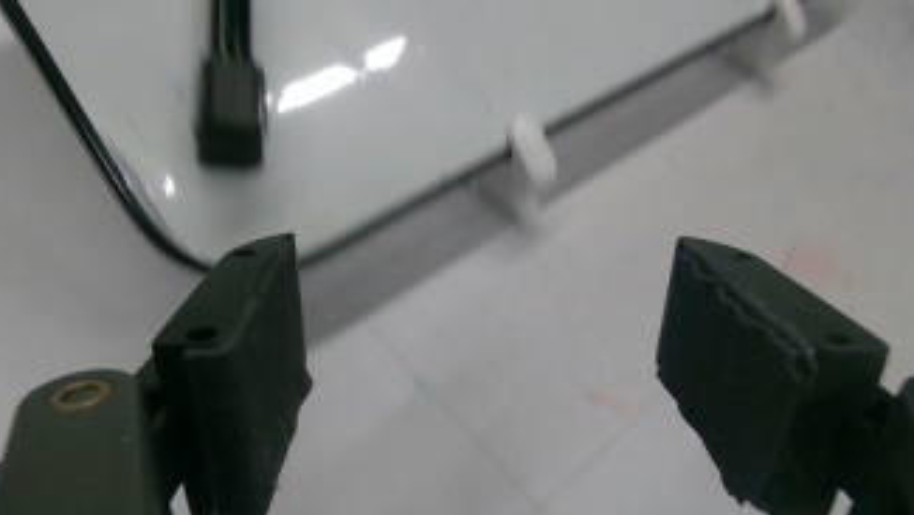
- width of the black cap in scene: 1.4 centimetres
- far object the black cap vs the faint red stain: the faint red stain
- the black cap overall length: 2.6 centimetres
